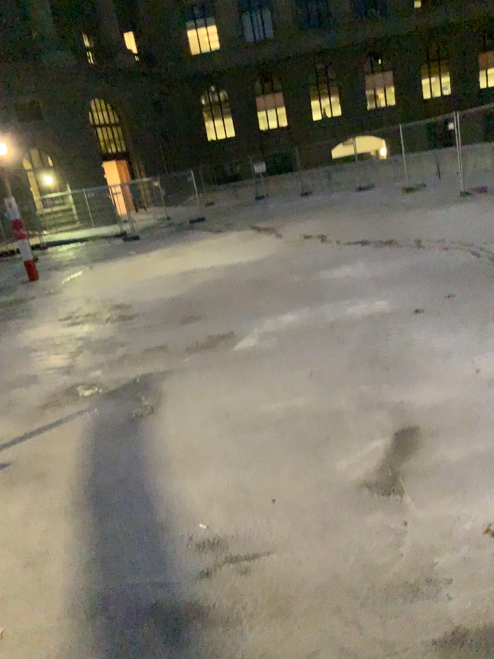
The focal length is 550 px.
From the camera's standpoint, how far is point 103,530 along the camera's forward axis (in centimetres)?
283

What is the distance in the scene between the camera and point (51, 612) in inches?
93.4

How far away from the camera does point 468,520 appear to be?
2.42 metres

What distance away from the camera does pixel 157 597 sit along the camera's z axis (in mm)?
2354

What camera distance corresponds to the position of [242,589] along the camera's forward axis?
7.56ft

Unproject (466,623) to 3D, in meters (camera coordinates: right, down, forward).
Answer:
(0.79, 1.08, 1.97)

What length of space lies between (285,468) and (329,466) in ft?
0.81

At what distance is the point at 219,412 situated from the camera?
3.98m

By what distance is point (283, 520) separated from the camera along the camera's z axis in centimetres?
266

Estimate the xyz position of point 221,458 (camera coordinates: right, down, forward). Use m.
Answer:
(-0.15, 0.82, 3.32)

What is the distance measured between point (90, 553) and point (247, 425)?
4.45 ft

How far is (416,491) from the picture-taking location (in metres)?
2.67

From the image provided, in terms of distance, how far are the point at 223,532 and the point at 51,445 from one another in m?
1.77

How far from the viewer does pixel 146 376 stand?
4.97 metres

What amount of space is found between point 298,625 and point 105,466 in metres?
1.75

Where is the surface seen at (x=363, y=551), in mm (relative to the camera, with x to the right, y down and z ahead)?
(507, 991, 2377)
